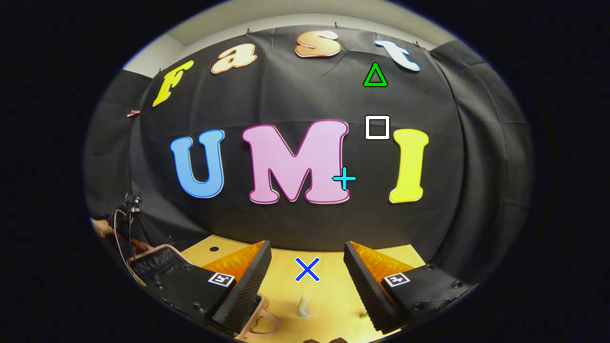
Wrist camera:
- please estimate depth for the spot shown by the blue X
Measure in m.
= 0.508
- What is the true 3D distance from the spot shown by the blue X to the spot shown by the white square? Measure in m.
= 0.662
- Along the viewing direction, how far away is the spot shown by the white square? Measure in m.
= 0.451
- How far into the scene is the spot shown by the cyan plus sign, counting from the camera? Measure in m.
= 0.493
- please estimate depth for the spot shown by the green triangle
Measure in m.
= 0.417
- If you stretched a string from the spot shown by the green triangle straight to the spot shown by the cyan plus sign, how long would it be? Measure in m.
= 0.483
